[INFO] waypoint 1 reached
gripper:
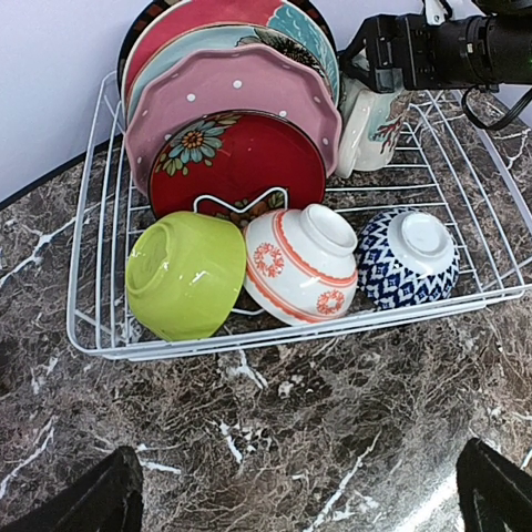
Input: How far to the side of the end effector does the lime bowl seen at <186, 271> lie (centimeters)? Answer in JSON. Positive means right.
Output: {"right_cm": -7.6}
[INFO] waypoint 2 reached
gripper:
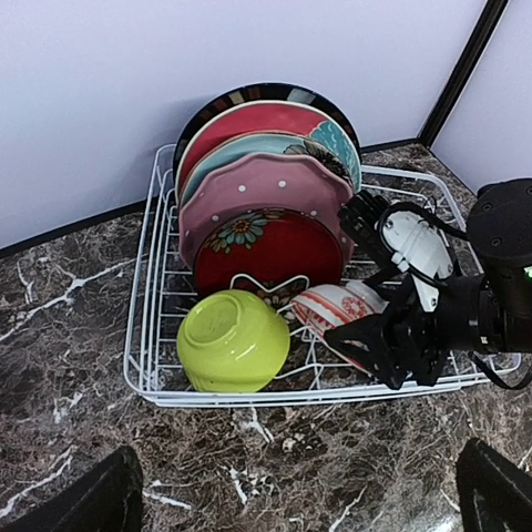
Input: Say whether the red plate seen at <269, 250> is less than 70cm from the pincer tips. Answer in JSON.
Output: {"result": true}
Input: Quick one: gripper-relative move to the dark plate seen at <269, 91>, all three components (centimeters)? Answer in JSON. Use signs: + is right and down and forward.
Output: {"right_cm": -2.7, "down_cm": -10.5, "forward_cm": 34.2}
